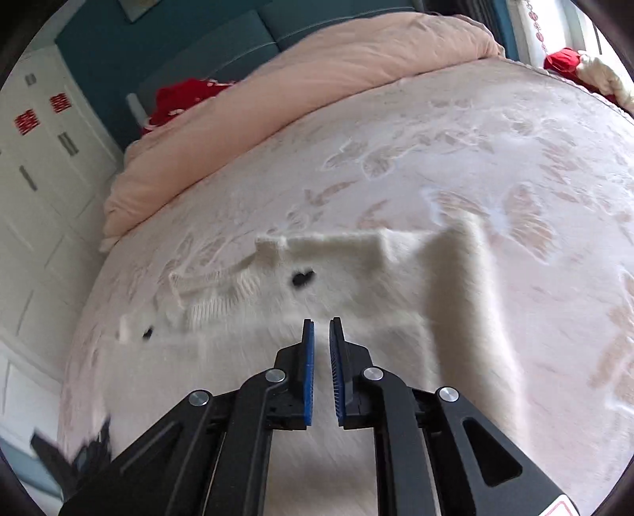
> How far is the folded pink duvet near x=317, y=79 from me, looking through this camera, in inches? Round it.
20 in
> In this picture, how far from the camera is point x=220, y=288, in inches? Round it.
10 in
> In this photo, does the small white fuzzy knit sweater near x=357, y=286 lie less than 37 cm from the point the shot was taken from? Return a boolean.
true
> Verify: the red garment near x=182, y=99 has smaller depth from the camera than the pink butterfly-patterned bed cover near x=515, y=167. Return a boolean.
false
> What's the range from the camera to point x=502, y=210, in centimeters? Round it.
17 cm
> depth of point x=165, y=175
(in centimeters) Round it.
53 cm
